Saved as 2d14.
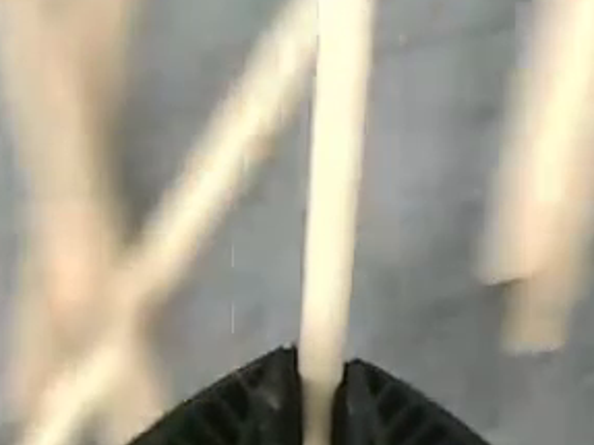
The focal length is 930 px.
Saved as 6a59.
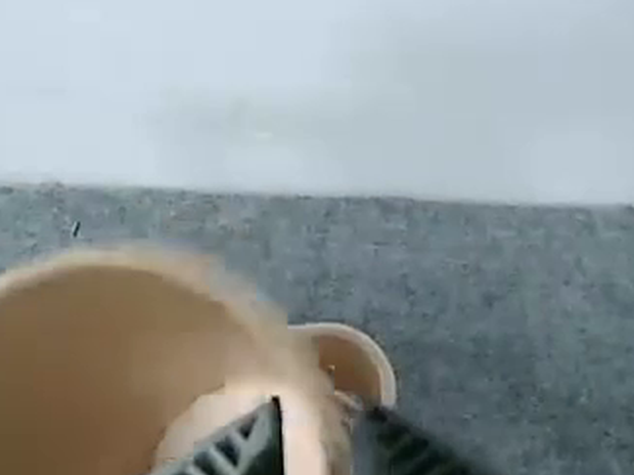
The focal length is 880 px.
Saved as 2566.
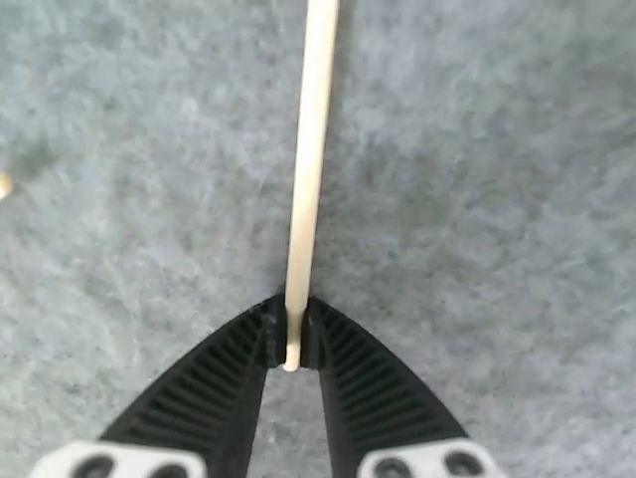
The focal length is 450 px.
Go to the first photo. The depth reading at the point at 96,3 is 0.139 m.
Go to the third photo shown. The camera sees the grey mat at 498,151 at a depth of 0.105 m.
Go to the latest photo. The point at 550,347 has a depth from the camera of 0.126 m.
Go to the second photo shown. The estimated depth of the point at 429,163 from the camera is 0.417 m.
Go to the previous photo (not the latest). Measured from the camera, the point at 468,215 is 0.406 m away.
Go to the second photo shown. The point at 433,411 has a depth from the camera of 0.356 m.
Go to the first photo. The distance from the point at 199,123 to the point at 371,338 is 0.046 m.
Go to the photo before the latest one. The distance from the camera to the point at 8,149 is 0.460 m.
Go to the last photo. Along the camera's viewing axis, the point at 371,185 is 0.108 m out.
